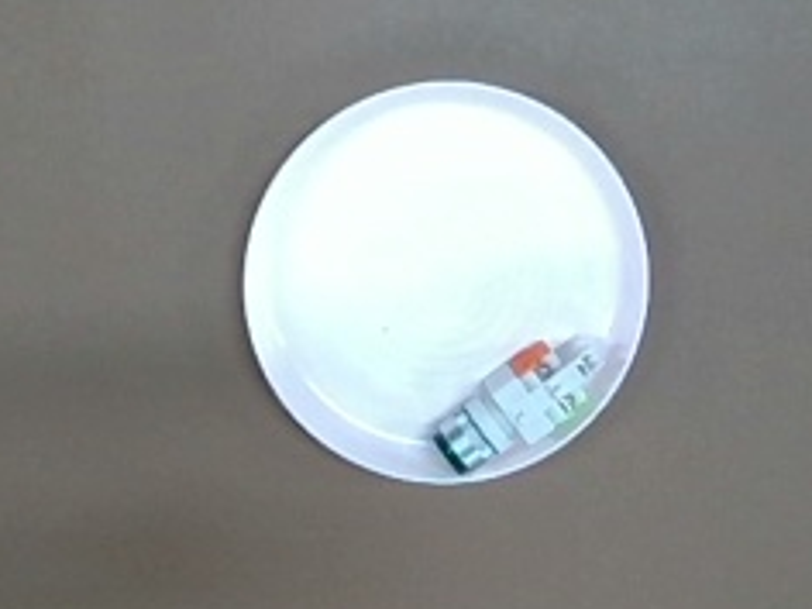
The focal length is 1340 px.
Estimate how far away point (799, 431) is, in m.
0.63
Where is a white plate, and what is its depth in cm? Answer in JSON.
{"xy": [442, 225], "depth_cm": 61.8}
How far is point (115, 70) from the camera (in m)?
0.62
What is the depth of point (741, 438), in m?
0.63
